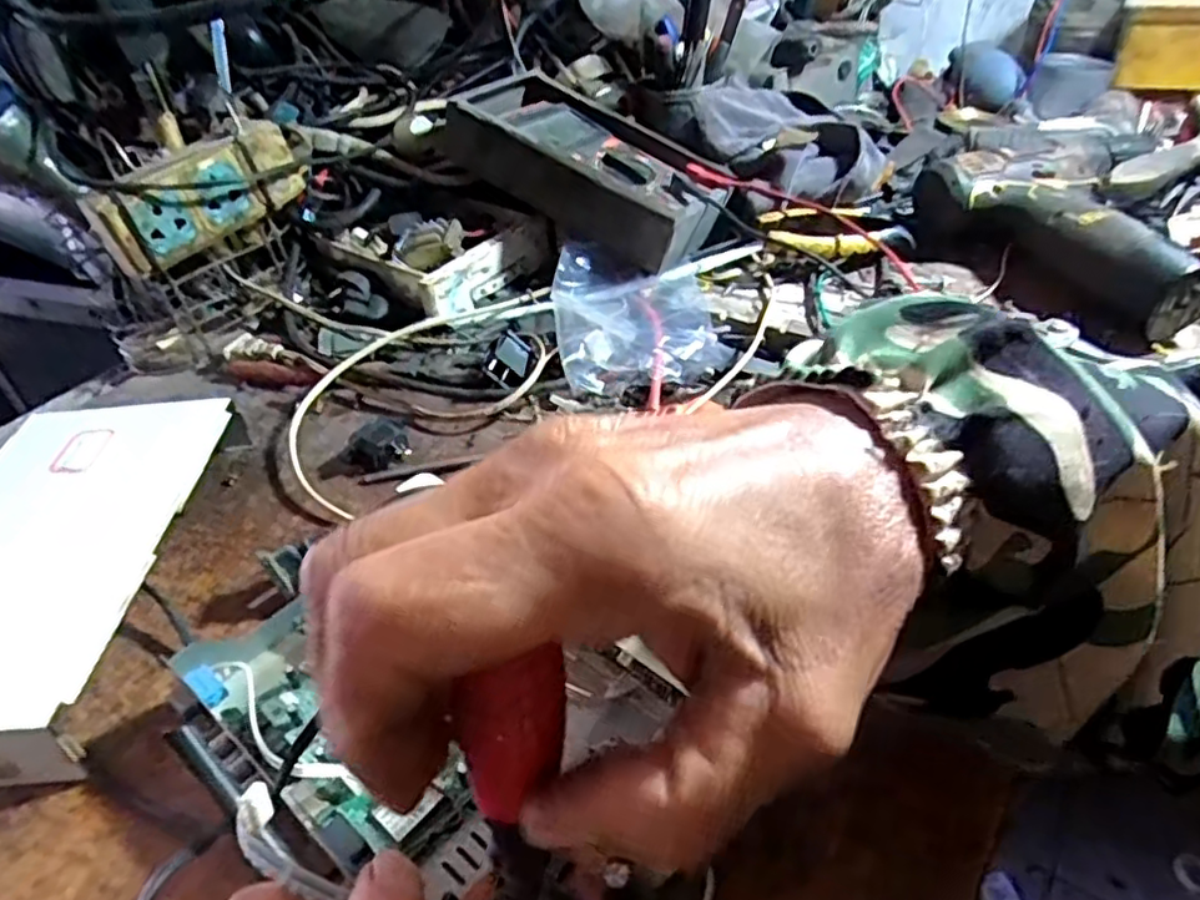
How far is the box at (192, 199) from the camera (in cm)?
52.6
